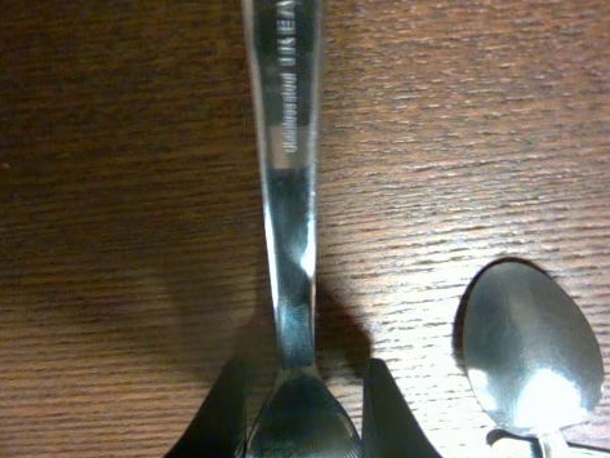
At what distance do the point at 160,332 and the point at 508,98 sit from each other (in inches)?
3.38

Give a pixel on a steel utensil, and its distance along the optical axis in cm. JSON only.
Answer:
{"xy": [286, 190], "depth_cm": 8.1}

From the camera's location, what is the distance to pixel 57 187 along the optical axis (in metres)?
0.079

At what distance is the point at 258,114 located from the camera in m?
0.076

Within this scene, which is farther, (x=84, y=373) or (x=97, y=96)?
(x=84, y=373)

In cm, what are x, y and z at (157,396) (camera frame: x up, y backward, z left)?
(-4.1, -10.0, 3.6)

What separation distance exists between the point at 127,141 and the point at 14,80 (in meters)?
0.021

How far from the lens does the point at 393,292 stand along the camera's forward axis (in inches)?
3.62

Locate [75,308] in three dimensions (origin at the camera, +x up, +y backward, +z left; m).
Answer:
(-0.017, -0.090, 0.050)

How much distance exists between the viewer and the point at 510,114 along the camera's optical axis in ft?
0.258

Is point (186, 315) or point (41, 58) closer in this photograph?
point (41, 58)

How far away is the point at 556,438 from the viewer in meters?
0.110

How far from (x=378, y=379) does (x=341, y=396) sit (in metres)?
0.023

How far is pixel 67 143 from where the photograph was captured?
3.01 inches

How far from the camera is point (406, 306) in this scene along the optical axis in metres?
0.094

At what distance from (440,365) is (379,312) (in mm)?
22

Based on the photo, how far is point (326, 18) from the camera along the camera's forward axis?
0.071m

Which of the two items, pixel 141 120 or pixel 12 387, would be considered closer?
pixel 141 120
